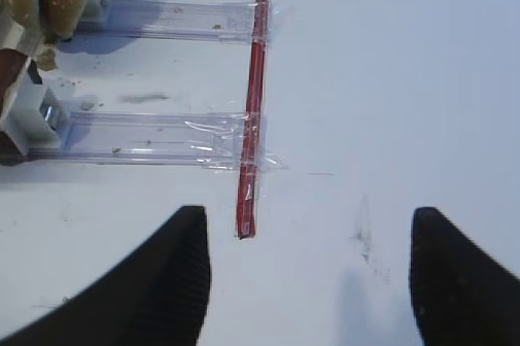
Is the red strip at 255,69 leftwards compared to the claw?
Yes

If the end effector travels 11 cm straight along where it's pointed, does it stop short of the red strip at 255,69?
Yes

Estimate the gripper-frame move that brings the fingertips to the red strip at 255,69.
Left: 3.9 cm, down: 3.7 cm, forward: 25.5 cm

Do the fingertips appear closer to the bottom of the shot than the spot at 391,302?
No

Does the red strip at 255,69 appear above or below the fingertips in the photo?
Above

